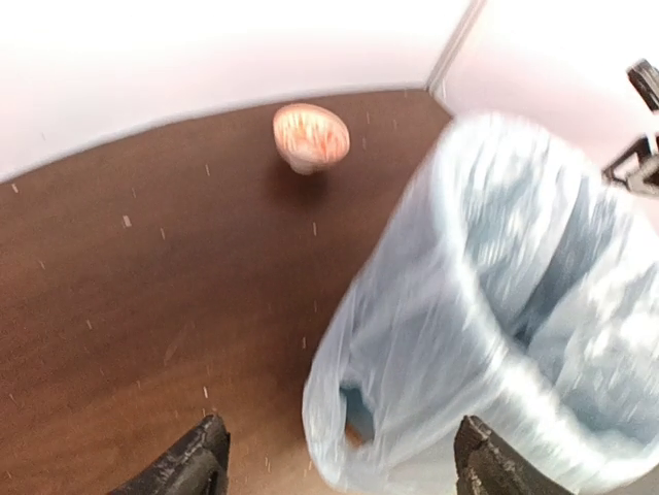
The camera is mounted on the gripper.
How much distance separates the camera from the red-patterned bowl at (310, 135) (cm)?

53.0

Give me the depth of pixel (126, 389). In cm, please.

29.4

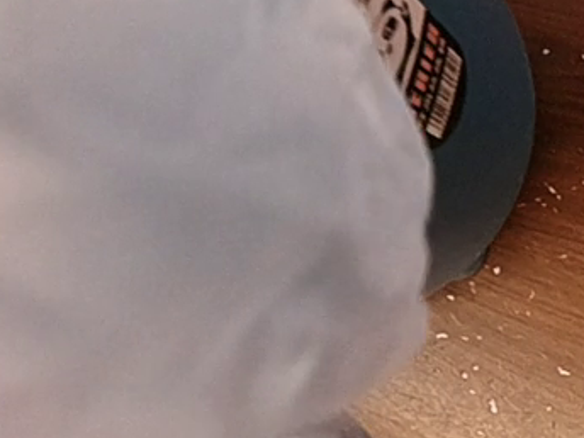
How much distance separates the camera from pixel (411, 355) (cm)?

30.6

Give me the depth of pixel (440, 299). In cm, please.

30.0

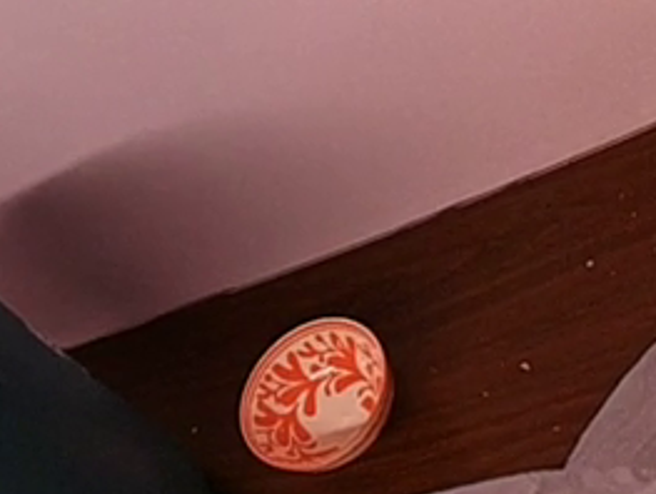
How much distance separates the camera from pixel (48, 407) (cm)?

45.2

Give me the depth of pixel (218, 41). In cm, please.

57.4

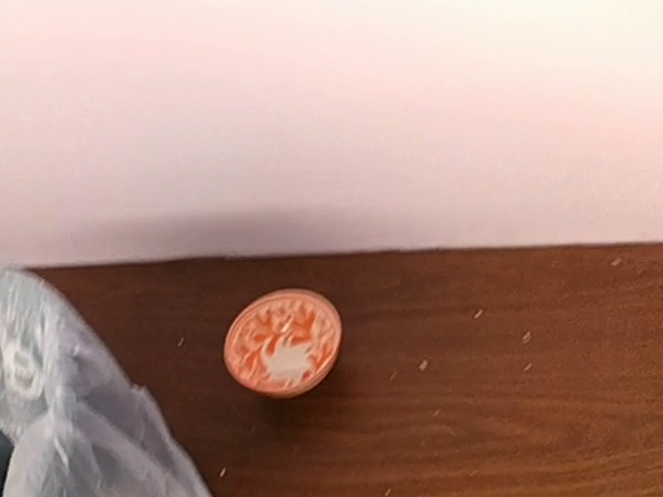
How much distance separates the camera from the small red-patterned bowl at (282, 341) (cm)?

52.7

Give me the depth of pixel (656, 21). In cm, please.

37.7

